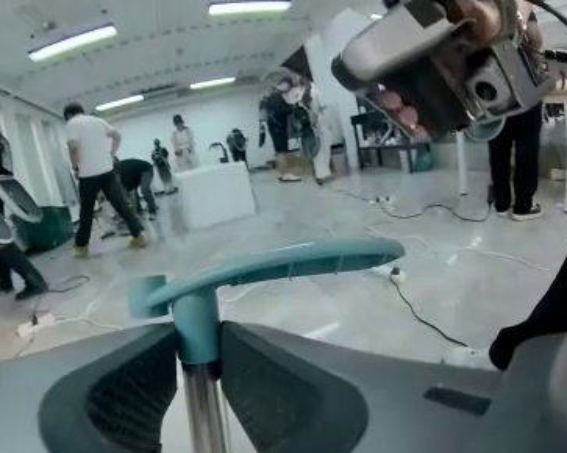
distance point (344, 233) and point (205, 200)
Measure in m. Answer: 1.5 meters
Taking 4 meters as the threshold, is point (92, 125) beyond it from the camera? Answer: no
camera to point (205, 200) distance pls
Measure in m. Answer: 2.4 meters
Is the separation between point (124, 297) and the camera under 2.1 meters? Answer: yes
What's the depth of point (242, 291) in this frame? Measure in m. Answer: 1.3 meters
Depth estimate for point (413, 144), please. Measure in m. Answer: 3.3 meters
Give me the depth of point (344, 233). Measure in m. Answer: 1.9 meters
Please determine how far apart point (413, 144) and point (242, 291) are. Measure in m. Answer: 3.3 meters
